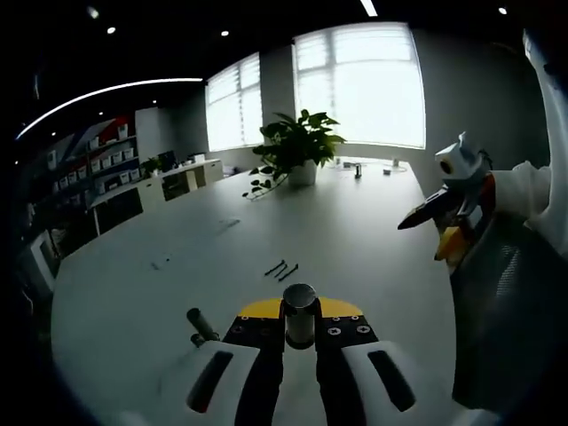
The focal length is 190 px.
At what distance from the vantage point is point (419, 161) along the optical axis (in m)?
1.851

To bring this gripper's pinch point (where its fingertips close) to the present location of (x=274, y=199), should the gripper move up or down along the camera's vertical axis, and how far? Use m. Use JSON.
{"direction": "up", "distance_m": 0.125}

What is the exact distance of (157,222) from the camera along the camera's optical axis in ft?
1.945

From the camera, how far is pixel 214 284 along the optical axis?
0.307 metres

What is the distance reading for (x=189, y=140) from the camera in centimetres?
414.8

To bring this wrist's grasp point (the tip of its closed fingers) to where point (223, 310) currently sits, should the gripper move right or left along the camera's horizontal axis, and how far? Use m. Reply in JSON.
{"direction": "left", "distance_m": 0.119}

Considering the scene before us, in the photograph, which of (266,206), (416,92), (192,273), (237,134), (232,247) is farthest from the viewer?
(237,134)

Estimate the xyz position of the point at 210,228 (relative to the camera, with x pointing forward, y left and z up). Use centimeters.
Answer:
(52.2, 25.7, -3.7)

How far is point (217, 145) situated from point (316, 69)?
2658 millimetres

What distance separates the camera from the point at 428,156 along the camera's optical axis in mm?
1764

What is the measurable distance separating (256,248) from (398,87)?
7.982ft

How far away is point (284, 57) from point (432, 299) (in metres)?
3.197

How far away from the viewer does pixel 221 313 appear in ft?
0.806

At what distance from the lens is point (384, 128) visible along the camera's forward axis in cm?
195.8

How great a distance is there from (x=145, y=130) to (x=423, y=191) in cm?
620.5

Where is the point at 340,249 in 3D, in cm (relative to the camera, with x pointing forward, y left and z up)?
(39.1, -9.4, -7.2)

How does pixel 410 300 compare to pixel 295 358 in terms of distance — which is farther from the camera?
pixel 410 300

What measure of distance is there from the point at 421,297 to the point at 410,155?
2210 mm

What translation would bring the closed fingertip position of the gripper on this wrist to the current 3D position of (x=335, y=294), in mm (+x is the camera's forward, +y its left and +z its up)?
(163, -58, -67)

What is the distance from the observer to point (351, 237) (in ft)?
1.422

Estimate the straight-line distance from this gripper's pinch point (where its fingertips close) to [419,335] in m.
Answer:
0.206

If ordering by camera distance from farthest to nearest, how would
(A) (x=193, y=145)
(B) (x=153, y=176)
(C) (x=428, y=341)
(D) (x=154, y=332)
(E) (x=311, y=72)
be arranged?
(A) (x=193, y=145), (B) (x=153, y=176), (E) (x=311, y=72), (D) (x=154, y=332), (C) (x=428, y=341)

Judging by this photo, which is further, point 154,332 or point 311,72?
point 311,72

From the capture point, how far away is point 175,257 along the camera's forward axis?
15.06 inches

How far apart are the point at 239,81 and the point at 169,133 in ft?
9.481

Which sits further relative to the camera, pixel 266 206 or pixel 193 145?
pixel 193 145

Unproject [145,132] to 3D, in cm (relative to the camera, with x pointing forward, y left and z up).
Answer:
(345.4, 406.4, 225.9)
